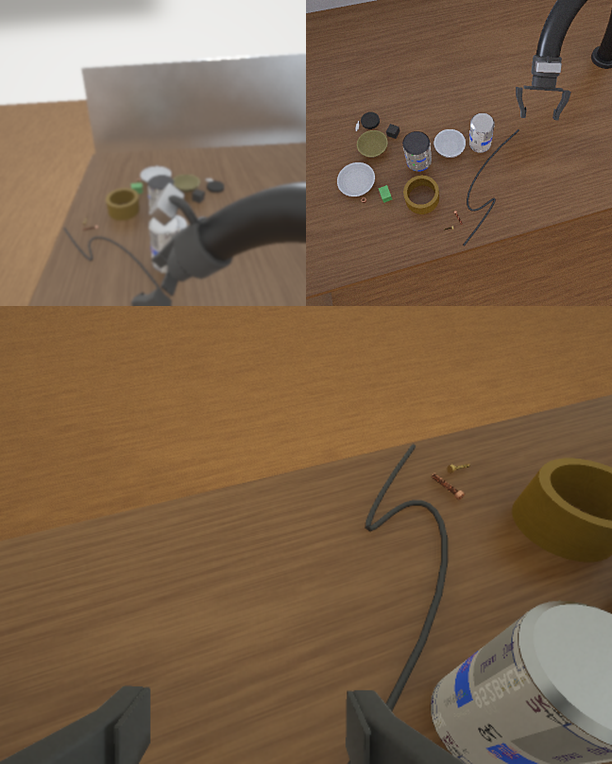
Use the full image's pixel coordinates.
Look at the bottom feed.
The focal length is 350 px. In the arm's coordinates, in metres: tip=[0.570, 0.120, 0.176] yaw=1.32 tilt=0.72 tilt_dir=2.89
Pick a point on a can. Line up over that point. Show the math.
Can: pixel (559, 693)
Going straight down, the gripper lands at: (256, 755)
Error right in the image: about 0.129 m
Error up in the image: about 0.011 m
Image right, in the arm's axes = (cos(yaw), sin(yaw)) = (cos(1.32), sin(1.32)) = (0.248, 0.969)
Image up, in the arm's axes = (-sin(yaw), cos(yaw)) = (-0.969, 0.248)
Move = error right * image right + error up * image up = 0.129 * (0.248, 0.969) + 0.011 * (-0.969, 0.248) = (0.021, 0.128) m
Target = tip + move = (0.570, 0.120) + (0.021, 0.128) = (0.591, 0.248) m
Distance to move = sqrt(0.021^2 + 0.128^2) = 0.130 m
Lined up to begin with (within 0.02 m)? 0.130 >= 0.02, so no
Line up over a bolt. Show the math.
Bolt: pixel (448, 487)
Going straight down, the gripper lands at: (256, 755)
Error right in the image: about 0.205 m
Error up in the image: about 0.259 m
Image right, in the arm's axes = (cos(yaw), sin(yaw)) = (cos(1.32), sin(1.32)) = (0.248, 0.969)
Image up, in the arm's axes = (-sin(yaw), cos(yaw)) = (-0.969, 0.248)
Move = error right * image right + error up * image up = 0.205 * (0.248, 0.969) + 0.259 * (-0.969, 0.248) = (-0.200, 0.263) m
Target = tip + move = (0.570, 0.120) + (-0.200, 0.263) = (0.370, 0.383) m
Distance to move = sqrt((-0.200)^2 + 0.263^2) = 0.330 m
Lined up to begin with (within 0.02 m)? 0.330 >= 0.02, so no
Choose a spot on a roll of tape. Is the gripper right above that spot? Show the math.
Roll of tape: pixel (589, 496)
Going straight down, the gripper lands at: (256, 755)
Error right in the image: about 0.339 m
Error up in the image: about 0.236 m
Image right, in the arm's axes = (cos(yaw), sin(yaw)) = (cos(1.32), sin(1.32)) = (0.248, 0.969)
Image up, in the arm's axes = (-sin(yaw), cos(yaw)) = (-0.969, 0.248)
Move = error right * image right + error up * image up = 0.339 * (0.248, 0.969) + 0.236 * (-0.969, 0.248) = (-0.145, 0.387) m
Target = tip + move = (0.570, 0.120) + (-0.145, 0.387) = (0.425, 0.507) m
Distance to move = sqrt((-0.145)^2 + 0.387^2) = 0.413 m
Lined up (within 0.02 m)? 0.413 >= 0.02, so no
